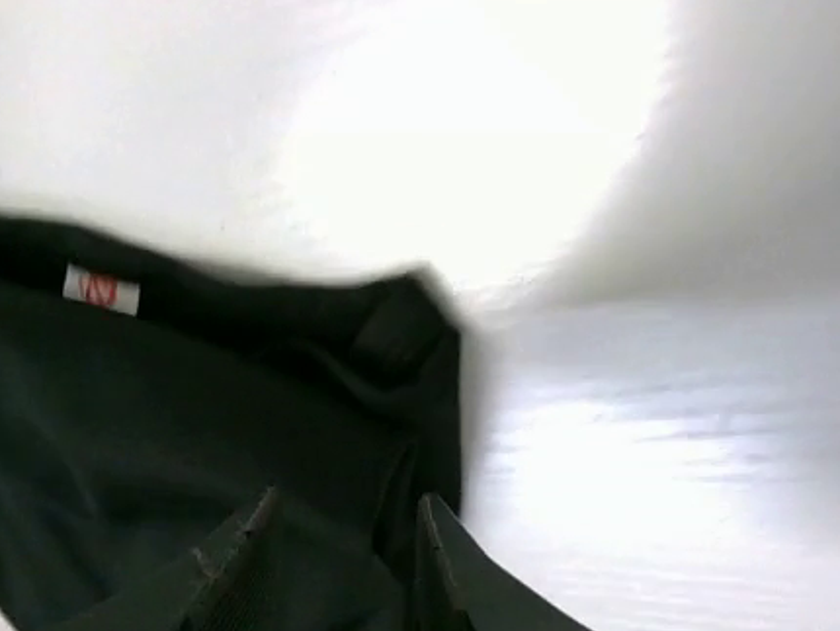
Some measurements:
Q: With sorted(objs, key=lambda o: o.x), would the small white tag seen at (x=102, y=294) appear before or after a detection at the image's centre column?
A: before
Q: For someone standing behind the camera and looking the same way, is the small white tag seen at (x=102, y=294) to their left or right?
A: left
